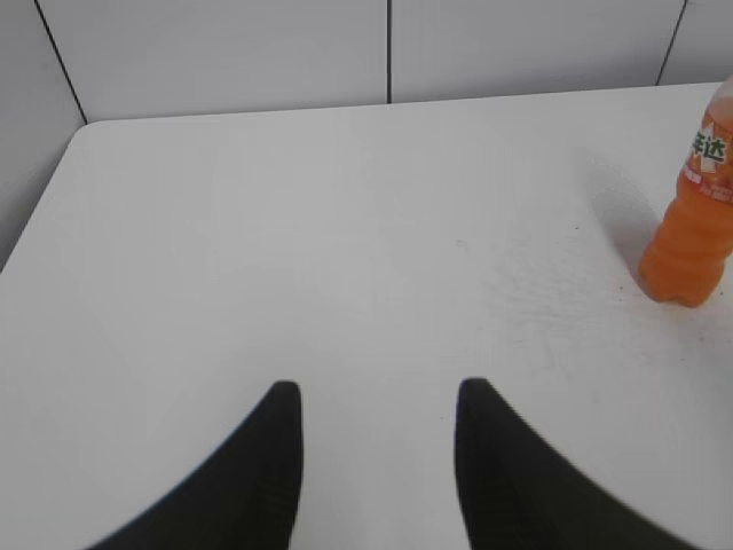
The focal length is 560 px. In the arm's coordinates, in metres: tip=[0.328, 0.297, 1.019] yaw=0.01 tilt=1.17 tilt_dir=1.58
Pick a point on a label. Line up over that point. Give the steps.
Label: at (708, 166)
Spot straight below the gripper: below the picture
Error right in the picture ≈ 0.239 m
Error up in the picture ≈ 0.275 m
Picture right, in the arm's axes = (cos(yaw), sin(yaw)) = (cos(0.01), sin(0.01)) = (1.000, 0.010)
Picture up, in the arm's axes = (-sin(yaw), cos(yaw)) = (-0.010, 1.000)
Move = error right × picture right + error up × picture up = 0.239 × (1.000, 0.010) + 0.275 × (-0.010, 1.000) = (0.236, 0.277) m
Target = tip + move = (0.328, 0.297) + (0.236, 0.277) = (0.564, 0.574) m
Length of the move = √(0.236² + 0.277²) = 0.364 m
Lined up before moving (within 0.02 m)? 0.364 ≥ 0.02, so no
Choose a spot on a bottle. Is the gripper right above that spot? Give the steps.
Bottle: at (683, 262)
Spot straight below the gripper: below the picture
Error right in the picture ≈ 0.250 m
Error up in the picture ≈ 0.265 m
Picture right, in the arm's axes = (cos(yaw), sin(yaw)) = (cos(0.01), sin(0.01)) = (1.000, 0.010)
Picture up, in the arm's axes = (-sin(yaw), cos(yaw)) = (-0.010, 1.000)
Move = error right × picture right + error up × picture up = 0.250 × (1.000, 0.010) + 0.265 × (-0.010, 1.000) = (0.247, 0.268) m
Target = tip + move = (0.328, 0.297) + (0.247, 0.268) = (0.575, 0.565) m
Length of the move = √(0.247² + 0.268²) = 0.364 m
Lined up (within 0.02 m)? 0.364 ≥ 0.02, so no
